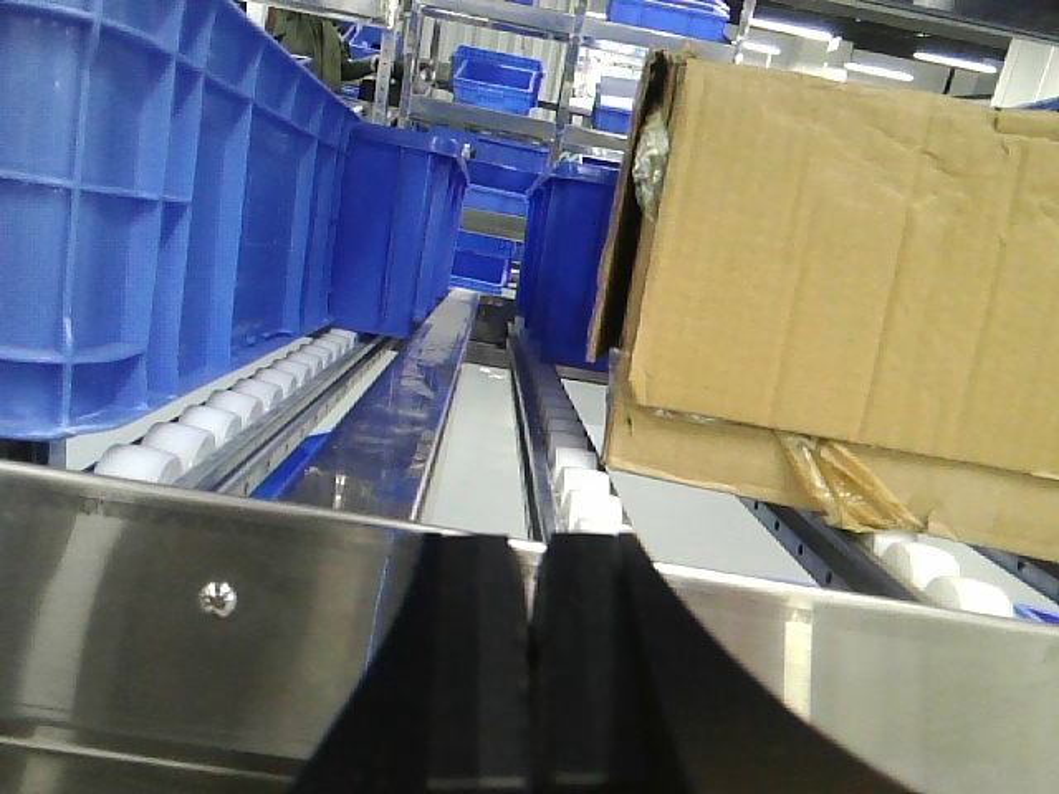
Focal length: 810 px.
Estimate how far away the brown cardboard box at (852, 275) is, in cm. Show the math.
True size ≈ 15.6 cm
Endpoints: (826, 438), (882, 90)
Apparent size = √((882 − 826)² + (438 − 90)²) = 352 px
Depth = focal length × true size ÷ apparent size = 810 × 15.6 ÷ 352 = 35.9 cm
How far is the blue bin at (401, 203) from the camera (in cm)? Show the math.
True size ≈ 17.5 cm
Endpoints: (386, 332), (410, 129)
Apparent size = √((410 − 386)² + (332 − 129)²) = 204 px
Depth = focal length × true size ÷ apparent size = 810 × 17.5 ÷ 204 = 69.5 cm
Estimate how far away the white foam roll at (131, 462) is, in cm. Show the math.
True size ≈ 2.7 cm
Endpoints: (103, 458), (181, 469)
Apparent size = √((181 − 103)² + (469 − 458)²) = 79 px
Depth = focal length × true size ÷ apparent size = 810 × 2.7 ÷ 79 = 27.7 cm
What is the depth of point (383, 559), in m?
0.21
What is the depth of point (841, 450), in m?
0.38
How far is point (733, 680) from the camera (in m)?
0.08
